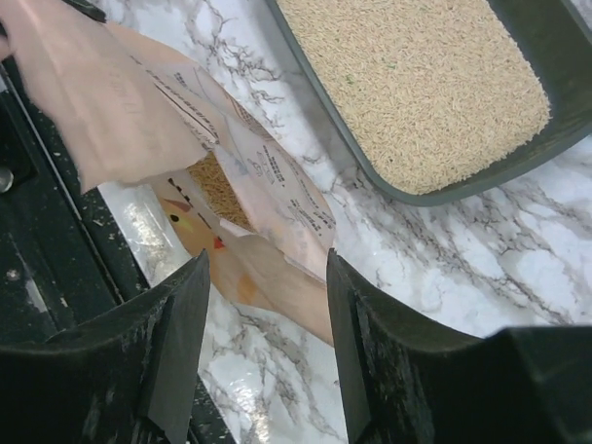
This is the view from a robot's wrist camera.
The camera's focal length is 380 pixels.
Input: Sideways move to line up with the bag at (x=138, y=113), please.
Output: 5.2 cm to the left
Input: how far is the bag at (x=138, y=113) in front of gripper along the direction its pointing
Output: 5.0 cm
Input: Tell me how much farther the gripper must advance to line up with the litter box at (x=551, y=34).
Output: 29.8 cm
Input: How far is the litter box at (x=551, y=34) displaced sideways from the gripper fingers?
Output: 27.8 cm to the right
